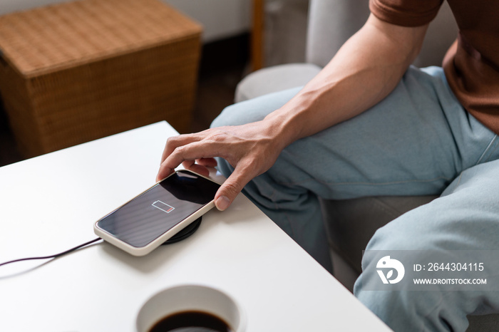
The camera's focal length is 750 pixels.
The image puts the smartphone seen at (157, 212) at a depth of 851 mm.
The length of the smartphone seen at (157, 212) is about 140 mm.
